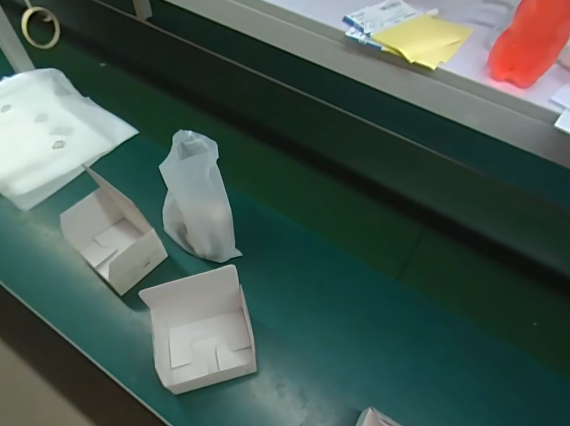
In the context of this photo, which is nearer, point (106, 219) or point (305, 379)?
point (305, 379)

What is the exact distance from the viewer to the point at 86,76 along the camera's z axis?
1.131 meters

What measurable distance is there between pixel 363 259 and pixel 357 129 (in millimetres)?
394

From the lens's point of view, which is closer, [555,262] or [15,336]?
[555,262]

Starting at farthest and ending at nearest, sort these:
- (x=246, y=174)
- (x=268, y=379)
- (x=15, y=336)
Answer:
(x=15, y=336), (x=246, y=174), (x=268, y=379)

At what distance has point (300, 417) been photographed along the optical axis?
0.621 metres

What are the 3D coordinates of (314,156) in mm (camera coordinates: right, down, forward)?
(88, -165, 1091)

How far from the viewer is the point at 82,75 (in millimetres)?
1128

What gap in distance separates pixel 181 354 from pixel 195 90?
79.5 cm

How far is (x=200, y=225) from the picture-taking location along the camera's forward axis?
666 millimetres

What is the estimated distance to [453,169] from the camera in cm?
89.6

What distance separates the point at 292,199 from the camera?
1.155 meters

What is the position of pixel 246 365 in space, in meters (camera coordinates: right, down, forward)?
(-0.067, 0.261, 0.638)

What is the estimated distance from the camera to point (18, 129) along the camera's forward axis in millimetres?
877

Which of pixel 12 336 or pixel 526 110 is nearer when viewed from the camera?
pixel 526 110

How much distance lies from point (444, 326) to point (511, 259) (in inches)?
10.01

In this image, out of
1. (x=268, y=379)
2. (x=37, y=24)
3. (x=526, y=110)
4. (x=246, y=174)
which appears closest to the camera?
(x=526, y=110)

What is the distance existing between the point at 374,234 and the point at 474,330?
1.173 feet

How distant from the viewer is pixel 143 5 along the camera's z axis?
3.985ft

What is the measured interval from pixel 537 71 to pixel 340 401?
0.555 m

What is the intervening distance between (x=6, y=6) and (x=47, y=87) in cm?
18.7

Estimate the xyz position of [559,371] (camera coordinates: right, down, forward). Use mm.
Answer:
(659, 381, 893)

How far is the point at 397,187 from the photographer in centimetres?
110.5
